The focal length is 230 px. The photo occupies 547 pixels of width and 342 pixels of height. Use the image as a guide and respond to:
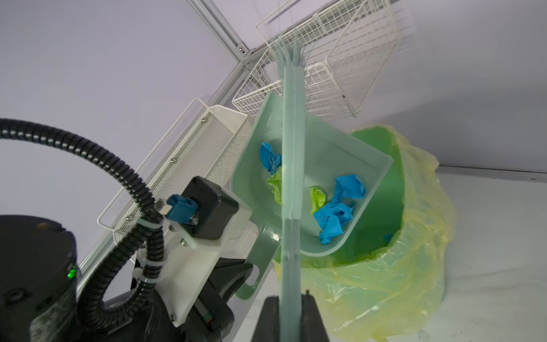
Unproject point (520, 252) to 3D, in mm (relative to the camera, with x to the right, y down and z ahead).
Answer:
(398, 123, 339)

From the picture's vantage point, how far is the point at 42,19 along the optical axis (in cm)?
41.3

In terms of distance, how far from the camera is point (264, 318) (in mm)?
78

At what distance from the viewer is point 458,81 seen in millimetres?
357

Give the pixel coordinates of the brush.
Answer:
(291, 191)

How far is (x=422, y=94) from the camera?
414 millimetres

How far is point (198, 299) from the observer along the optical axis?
17.6 cm

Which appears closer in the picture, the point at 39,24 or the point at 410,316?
the point at 410,316

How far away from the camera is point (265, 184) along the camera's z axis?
11.06 inches

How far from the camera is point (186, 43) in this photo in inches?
21.30

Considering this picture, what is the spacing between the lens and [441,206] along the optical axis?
251 millimetres

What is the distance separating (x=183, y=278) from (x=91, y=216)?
428mm

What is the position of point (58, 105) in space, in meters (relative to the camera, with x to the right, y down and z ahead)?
(-0.384, -0.108, 0.437)

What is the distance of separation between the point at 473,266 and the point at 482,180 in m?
0.17

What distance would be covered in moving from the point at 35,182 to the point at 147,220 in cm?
45.7

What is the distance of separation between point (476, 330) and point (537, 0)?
1.371 ft

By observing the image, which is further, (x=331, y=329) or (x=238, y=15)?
(x=238, y=15)

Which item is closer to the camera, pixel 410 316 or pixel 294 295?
pixel 294 295
